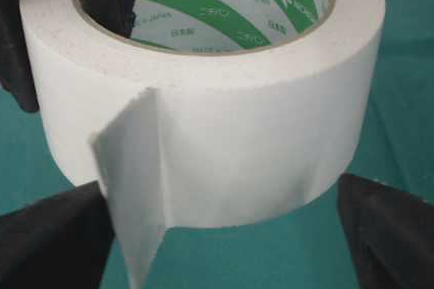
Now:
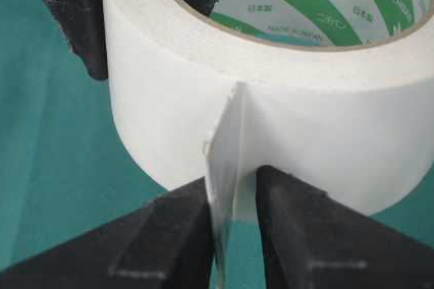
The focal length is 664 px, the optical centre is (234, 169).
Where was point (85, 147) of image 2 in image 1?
[21, 182]
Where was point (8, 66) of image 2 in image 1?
out of view
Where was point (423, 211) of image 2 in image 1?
hidden
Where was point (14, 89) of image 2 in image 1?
out of view
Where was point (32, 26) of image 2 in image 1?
out of view
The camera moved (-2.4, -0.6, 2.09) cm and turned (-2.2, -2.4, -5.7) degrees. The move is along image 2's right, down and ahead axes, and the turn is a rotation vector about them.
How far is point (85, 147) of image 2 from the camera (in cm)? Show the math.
In image 1: (21, 182)
Lens distortion: small
With the camera's turn undone = (21, 182) rotated by (2.2, 2.4, 5.7) degrees = (52, 137)
Disparity in x = 52 − 85 = -33 px
Pixels from centre = 52 − 234 = -182 px
Depth = (focal length × move right − pixels from centre × move ahead) ÷ disparity = (664 × (-2.4) − (-182) × 2.09) ÷ (-33) = (-1593.6 − (-380.38)) ÷ (-33) = -1213.22 ÷ (-33) = 36.8 cm
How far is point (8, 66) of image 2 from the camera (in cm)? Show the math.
In image 1: out of view, so can't triangulate
Depth by eye ≈ 41.0 cm
